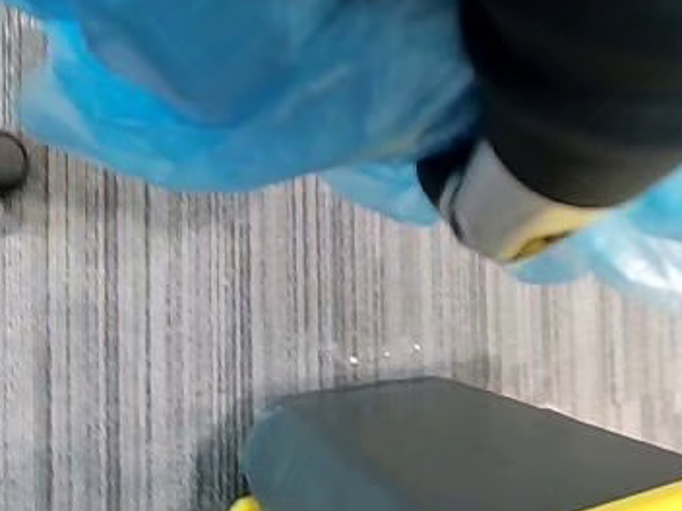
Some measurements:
Estimate the distance from the camera to the spot at column 55, row 182.
55.7 centimetres
How far off is the spot at column 0, row 225 from whoever took this picture?
54.7 centimetres
I need the actual distance from the spot at column 181, row 304 to the spot at column 673, row 430, not the on-screen one.
78.3 centimetres
Give me the depth of the spot at column 181, row 304.
60.3 centimetres
